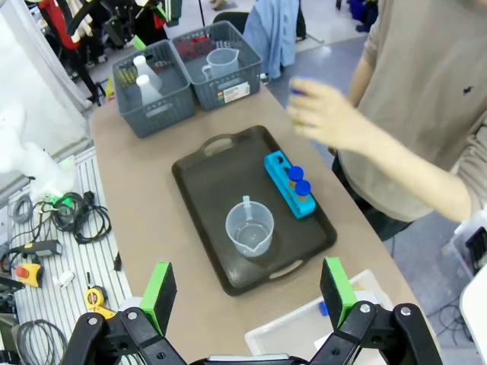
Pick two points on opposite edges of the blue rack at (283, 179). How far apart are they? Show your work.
Real span ≈ 17.6 cm
Edge pixels: (270, 154), (308, 214)
Span in pixels = √((308 - 270)² + (214 - 154)²) = 71 px
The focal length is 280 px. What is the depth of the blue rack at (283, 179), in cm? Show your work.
Depth = focal length · real span / span in pixels = 280 · 17.6 / 71 = 69.4 cm
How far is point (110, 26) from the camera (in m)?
0.401
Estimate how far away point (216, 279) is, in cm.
61.2
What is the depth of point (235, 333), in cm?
55.1
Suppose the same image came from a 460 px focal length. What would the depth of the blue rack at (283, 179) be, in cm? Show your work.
Depth = focal length · real span / span in pixels = 460 · 17.6 / 71 = 114.0 cm
